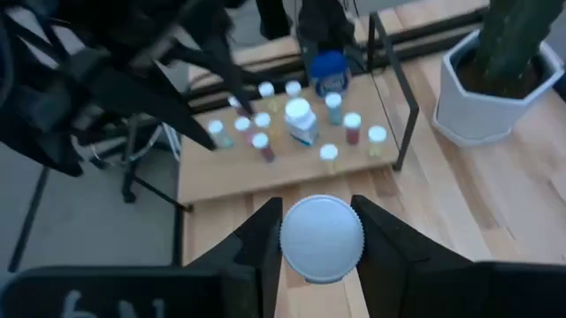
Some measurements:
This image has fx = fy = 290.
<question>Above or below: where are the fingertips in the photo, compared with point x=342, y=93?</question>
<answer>below</answer>
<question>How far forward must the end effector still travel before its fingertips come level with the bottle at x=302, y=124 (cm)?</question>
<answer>approx. 35.9 cm</answer>
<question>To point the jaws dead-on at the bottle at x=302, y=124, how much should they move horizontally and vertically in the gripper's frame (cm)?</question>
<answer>right by 1.3 cm / down by 5.2 cm</answer>
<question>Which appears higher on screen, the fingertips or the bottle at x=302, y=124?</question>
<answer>the bottle at x=302, y=124</answer>
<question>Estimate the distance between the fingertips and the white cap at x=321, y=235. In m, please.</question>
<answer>approx. 0.021 m</answer>
